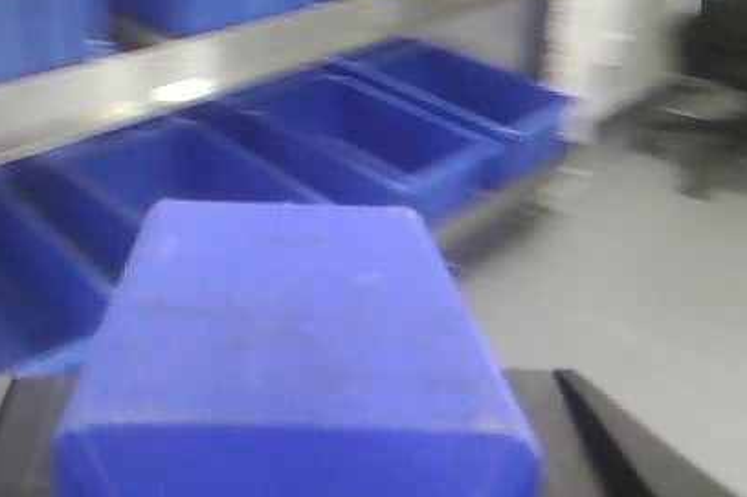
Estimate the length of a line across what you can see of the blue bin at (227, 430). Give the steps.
Actual size: about 3.9 cm
Opposite edges: (57, 430), (529, 430)
Size in pixels = 529 - 57 = 472 px
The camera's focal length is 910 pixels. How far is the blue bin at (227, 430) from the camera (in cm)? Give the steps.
Depth = focal length * actual size / size in pixels = 910 * 3.9 / 472 = 7.5 cm
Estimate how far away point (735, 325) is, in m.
2.03
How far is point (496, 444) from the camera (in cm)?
7.5
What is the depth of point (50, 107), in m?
1.19
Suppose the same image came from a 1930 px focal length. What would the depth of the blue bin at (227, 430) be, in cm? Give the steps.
Depth = focal length * actual size / size in pixels = 1930 * 3.9 / 472 = 15.9 cm
